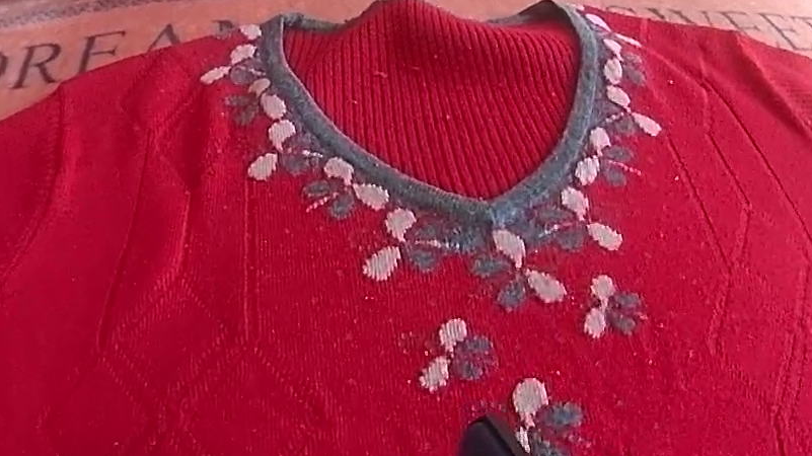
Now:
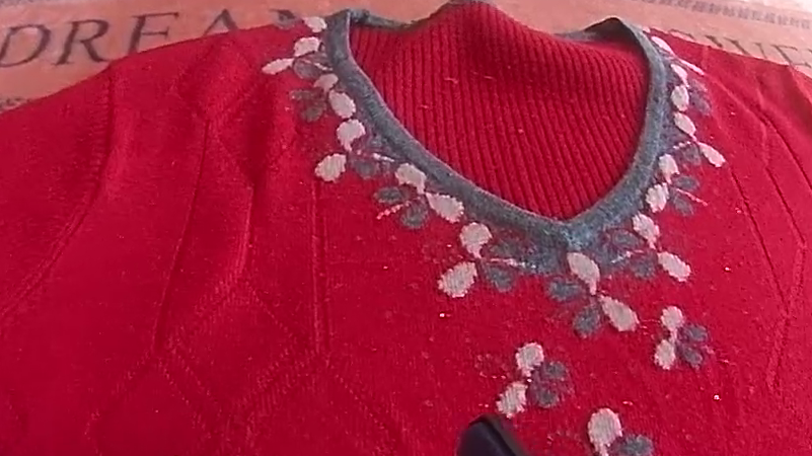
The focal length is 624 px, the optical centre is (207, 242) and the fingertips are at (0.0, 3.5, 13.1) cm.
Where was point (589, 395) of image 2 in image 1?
[514, 366]
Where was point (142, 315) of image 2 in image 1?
[88, 317]
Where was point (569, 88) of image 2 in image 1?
[497, 72]
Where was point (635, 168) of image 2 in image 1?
[564, 144]
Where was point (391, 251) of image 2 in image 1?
[318, 241]
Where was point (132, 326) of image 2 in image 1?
[79, 327]
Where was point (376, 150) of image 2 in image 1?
[306, 147]
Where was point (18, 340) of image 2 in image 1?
out of view
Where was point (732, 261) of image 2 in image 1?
[668, 227]
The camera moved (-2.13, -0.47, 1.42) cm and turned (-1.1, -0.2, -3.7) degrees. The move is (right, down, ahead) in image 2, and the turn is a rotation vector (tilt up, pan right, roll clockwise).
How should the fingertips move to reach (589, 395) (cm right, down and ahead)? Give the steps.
Same point in image 1: (514, 366)
Lens distortion: too large to triangulate
Depth by eye ≈ 15.1 cm
Right of the camera ≈ 11.0 cm
Down from the camera ≈ 4.4 cm
From the fingertips = (right, down, depth) - fingertips = (11.0, 4.4, 15.1) - (0.0, 3.5, 13.1) = (11.0, 0.9, 2.0) cm
Between the fingers? no
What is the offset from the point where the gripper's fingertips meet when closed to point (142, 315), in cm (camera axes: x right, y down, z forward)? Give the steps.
Same point in image 1: (88, 317)
Lens distortion: small
Corrected for the turn = (88, 317) rotated by (1.1, 0.2, 3.7) degrees = (86, 297)
Parallax in x = 86 - 142 = -56 px
Pixels from centre = 86 - 207 = -121 px
Depth = (focal length * move right - pixels from centre * move ahead) / parallax = (624 * (-2.13) - (-121) * 1.42) / (-56) = (-1329.12 - (-171.82)) / (-56) = -1157.3 / (-56) = 20.7 cm
Right of the camera = (x - centre x) * depth / focal length = (142 - 207) * 20.7 / 624 = -2.2 cm
Down from the camera = (y - centre y) * depth / focal length = (315 - 242) * 20.7 / 624 = 2.4 cm
From the fingertips = (right, down, depth) - fingertips = (-2.2, 2.4, 20.7) - (0.0, 3.5, 13.1) = (-2.2, -1.1, 7.6) cm
Between the fingers? no
